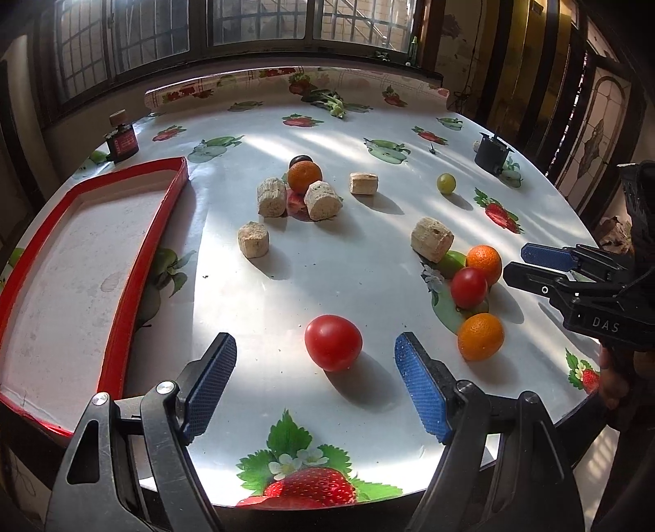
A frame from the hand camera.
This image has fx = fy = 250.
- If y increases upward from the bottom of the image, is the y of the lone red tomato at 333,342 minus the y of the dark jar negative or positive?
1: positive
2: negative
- 2
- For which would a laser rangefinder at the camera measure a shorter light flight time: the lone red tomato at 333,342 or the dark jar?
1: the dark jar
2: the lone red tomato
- 2
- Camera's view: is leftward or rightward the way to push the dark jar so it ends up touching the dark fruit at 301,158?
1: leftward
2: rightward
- 2
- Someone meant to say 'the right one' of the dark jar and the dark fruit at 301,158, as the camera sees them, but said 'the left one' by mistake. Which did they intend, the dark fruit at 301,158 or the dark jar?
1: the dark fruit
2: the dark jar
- 1
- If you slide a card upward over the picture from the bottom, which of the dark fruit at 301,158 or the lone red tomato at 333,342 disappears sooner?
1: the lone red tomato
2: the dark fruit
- 1
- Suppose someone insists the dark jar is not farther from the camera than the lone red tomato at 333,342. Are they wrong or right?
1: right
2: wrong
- 2
